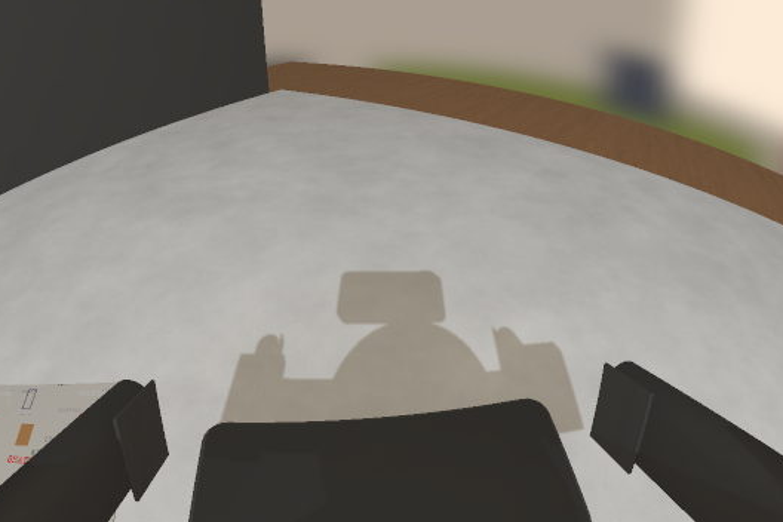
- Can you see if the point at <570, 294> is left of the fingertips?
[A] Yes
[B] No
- B
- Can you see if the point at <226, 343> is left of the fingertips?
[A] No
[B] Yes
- B
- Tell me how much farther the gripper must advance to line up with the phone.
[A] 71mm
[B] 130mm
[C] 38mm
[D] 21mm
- C
